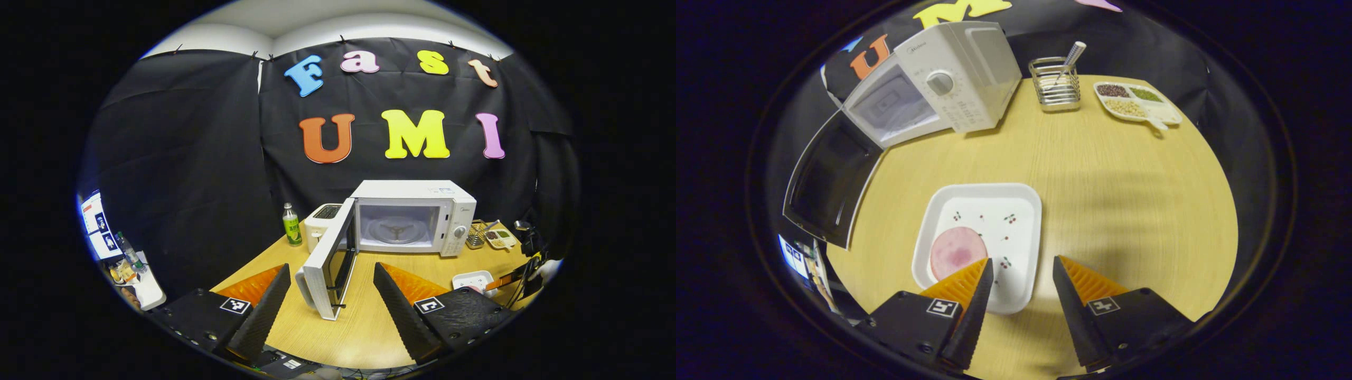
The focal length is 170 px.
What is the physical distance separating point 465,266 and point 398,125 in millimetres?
768

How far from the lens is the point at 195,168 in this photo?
592mm

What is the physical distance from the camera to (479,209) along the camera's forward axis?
69.8 centimetres

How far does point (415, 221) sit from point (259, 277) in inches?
26.61

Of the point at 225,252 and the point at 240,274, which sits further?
the point at 225,252

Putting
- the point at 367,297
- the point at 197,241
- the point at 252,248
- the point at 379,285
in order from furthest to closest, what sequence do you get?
1. the point at 252,248
2. the point at 197,241
3. the point at 367,297
4. the point at 379,285

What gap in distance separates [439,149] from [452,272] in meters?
0.649

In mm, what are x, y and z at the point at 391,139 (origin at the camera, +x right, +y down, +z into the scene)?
(268, -303, 776)

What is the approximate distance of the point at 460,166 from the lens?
69.5 centimetres

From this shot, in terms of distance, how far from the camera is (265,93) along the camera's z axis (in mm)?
816

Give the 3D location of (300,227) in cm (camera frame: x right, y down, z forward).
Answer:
(-18.6, 19.4, 79.6)

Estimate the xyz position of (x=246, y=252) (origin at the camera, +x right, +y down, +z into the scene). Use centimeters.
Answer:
(-55.0, 41.3, 84.4)

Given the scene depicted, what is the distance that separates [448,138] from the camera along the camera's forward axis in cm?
69.1

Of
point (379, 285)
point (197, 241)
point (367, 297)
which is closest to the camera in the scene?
point (379, 285)

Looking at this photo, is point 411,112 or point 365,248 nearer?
point 365,248

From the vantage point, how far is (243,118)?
29.30 inches

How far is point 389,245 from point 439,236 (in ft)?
0.589

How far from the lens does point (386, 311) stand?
0.987ft

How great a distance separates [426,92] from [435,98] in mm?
61

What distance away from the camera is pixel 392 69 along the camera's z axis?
0.657 m

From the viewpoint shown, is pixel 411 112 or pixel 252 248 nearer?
pixel 411 112

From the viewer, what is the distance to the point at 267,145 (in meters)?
0.880

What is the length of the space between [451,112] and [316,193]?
0.903m
